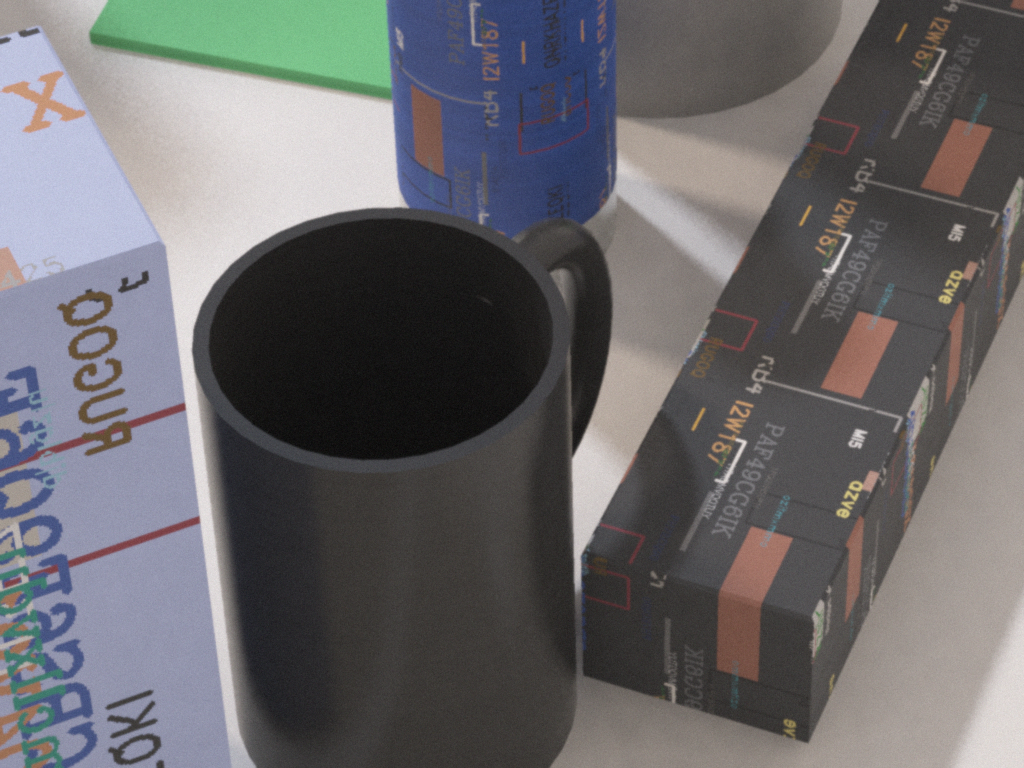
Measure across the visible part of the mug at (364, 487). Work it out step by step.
True span ≈ 6.6 cm
Endpoints: (208, 487), (572, 487)
Apparent span = 572 - 208 = 364 px
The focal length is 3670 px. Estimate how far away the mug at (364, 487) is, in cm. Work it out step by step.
Depth = focal length * true span / apparent span = 3670 * 6.6 / 364 = 66.5 cm
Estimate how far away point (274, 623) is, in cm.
67.1
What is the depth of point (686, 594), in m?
0.699
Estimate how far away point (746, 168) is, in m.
0.834
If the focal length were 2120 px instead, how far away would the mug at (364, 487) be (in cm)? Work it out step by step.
Depth = focal length * true span / apparent span = 2120 * 6.6 / 364 = 38.4 cm
